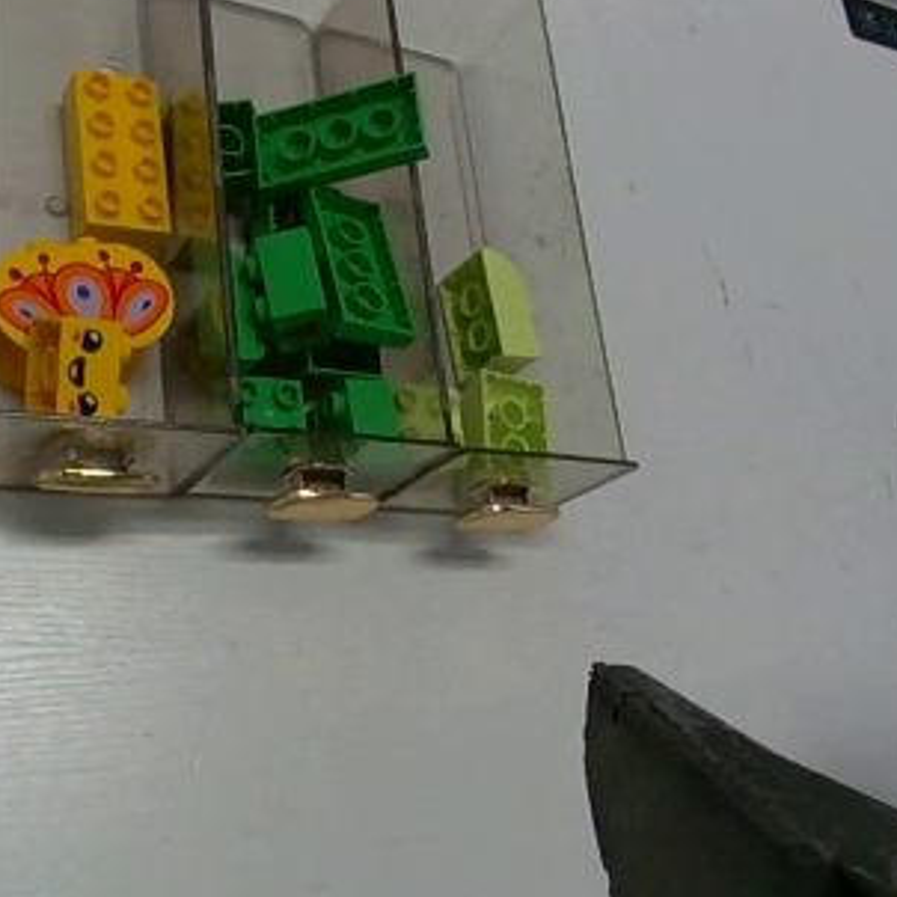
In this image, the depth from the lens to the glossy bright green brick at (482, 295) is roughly 47.8 cm.
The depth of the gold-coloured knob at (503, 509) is 42.6 cm.
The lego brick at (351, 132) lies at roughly 42.6 cm from the camera.
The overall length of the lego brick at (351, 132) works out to 6.2 cm.
